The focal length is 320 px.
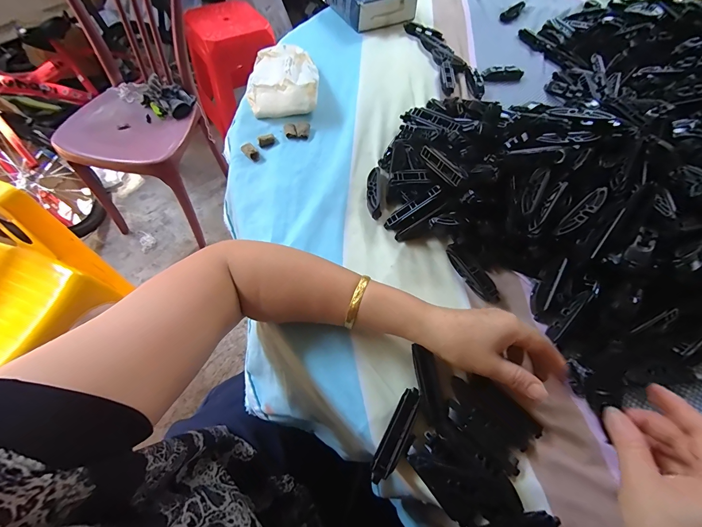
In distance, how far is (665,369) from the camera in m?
0.321

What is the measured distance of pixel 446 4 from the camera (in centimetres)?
71.1

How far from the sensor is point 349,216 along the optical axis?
40.9 centimetres

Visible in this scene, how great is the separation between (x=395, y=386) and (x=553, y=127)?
0.349 m

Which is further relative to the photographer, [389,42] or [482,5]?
[482,5]

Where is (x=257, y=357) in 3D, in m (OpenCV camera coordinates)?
(-0.120, 0.120, 0.409)

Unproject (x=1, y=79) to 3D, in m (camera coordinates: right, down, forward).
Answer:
(-1.435, -0.754, 1.309)

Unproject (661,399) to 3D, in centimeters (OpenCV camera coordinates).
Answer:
(23.2, 10.1, 23.8)

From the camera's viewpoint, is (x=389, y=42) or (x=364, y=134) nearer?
(x=364, y=134)

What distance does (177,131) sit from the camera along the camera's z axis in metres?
1.096

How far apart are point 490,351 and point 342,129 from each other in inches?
14.99

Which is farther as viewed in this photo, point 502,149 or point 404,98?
point 404,98

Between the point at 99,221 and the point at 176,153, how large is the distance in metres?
0.686

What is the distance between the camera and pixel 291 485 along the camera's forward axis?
0.379m

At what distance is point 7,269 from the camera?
85.9 centimetres

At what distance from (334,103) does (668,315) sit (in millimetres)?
508

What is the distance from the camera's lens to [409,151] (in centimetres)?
42.4

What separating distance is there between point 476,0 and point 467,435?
0.924m

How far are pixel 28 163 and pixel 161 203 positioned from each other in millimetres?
467

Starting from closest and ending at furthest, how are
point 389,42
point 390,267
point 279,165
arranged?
point 390,267 → point 279,165 → point 389,42

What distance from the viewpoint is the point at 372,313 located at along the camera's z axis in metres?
0.288

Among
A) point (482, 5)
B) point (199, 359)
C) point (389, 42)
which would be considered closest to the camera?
point (199, 359)

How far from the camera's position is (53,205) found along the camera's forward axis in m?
1.376
